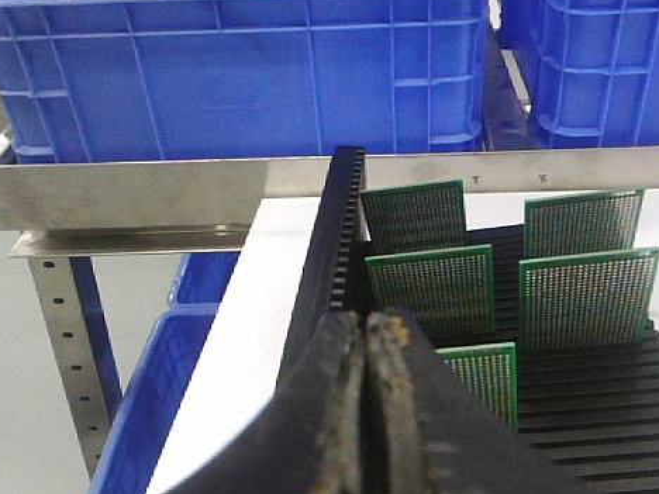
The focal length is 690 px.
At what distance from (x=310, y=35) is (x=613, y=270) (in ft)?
1.027

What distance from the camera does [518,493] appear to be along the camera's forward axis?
2.56 inches

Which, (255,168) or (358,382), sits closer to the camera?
(358,382)

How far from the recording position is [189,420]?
1.240 feet

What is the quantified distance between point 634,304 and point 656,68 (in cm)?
28.5

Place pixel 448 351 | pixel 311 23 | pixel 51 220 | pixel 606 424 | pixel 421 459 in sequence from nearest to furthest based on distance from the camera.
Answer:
pixel 421 459 → pixel 448 351 → pixel 606 424 → pixel 311 23 → pixel 51 220

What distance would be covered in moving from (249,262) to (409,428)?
1.423 feet

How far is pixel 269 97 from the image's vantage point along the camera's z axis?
56.4 centimetres

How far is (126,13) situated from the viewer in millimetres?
523

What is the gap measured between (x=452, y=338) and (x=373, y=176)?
0.807 ft

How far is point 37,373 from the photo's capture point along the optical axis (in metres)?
1.549

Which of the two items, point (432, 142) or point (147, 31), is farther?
point (432, 142)

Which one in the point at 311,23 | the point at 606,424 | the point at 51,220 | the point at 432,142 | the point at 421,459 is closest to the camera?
the point at 421,459

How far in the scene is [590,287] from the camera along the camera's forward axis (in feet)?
1.039

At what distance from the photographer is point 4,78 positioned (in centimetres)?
57.0

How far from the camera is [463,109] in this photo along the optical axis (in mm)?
562

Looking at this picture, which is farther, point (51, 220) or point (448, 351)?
point (51, 220)

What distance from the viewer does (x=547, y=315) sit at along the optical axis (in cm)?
33.3

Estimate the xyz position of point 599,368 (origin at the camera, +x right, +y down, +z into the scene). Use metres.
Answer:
(0.132, 0.059, 0.338)

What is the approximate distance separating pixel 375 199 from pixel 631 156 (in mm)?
286

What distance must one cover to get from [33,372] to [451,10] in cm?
135.3

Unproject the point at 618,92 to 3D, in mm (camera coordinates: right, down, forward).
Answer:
(233, -124, 542)

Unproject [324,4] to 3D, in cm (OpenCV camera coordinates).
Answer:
(-0.4, -18.2, 50.9)
